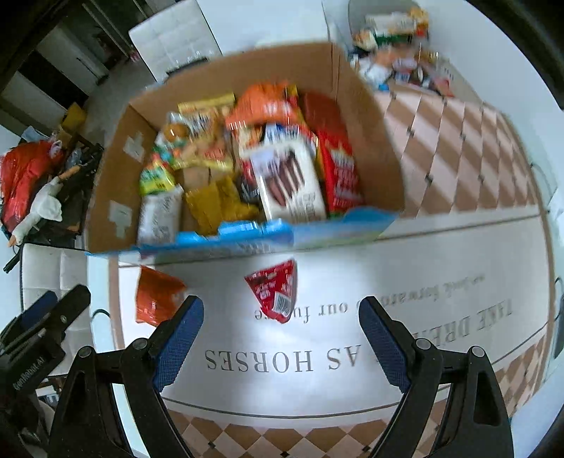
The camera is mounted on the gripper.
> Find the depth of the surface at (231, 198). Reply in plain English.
The surface at (231, 198) appears at a camera distance of 25.5 cm.
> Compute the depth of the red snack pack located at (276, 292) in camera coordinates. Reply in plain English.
The red snack pack located at (276, 292) has a depth from the camera of 23.5 cm.
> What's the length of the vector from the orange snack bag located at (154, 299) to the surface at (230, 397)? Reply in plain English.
The real-world distance between the orange snack bag located at (154, 299) and the surface at (230, 397) is approximately 16.8 cm.
